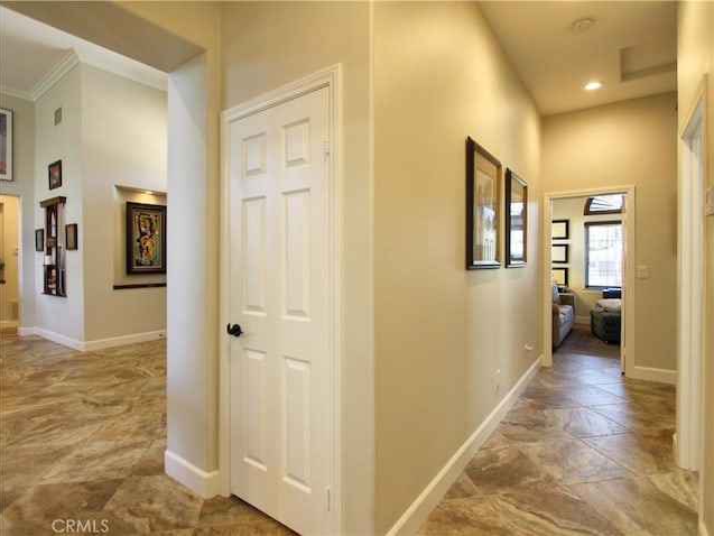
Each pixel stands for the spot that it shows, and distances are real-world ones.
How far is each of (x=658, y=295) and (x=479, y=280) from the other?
2.76 meters

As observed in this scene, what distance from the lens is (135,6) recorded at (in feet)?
5.33

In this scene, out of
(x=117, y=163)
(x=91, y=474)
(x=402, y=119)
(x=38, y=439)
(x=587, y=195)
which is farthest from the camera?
(x=117, y=163)

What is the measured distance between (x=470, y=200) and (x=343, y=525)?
1.81 metres

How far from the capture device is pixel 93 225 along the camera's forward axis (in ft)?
16.4

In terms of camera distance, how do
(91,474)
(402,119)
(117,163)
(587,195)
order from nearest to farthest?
1. (402,119)
2. (91,474)
3. (587,195)
4. (117,163)

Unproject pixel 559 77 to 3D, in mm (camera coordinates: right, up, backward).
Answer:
(1914, 1794, -3583)

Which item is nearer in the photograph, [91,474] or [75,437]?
[91,474]

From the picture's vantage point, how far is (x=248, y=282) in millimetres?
1890

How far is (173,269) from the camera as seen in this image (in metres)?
2.16

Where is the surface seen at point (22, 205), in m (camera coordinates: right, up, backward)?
(-5.14, 0.96, -5.83)

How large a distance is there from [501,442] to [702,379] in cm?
132

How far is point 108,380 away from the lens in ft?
12.7

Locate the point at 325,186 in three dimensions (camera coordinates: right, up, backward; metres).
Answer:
(-0.13, 0.33, -1.56)

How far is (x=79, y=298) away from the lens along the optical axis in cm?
500

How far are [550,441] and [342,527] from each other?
176cm

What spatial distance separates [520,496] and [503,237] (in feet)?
5.78

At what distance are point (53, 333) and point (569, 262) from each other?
29.5 ft

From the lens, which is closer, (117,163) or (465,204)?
(465,204)

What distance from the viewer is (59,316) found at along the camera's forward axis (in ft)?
17.8

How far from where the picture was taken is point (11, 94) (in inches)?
224

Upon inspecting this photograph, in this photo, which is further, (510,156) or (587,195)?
(587,195)

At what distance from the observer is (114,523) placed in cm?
181
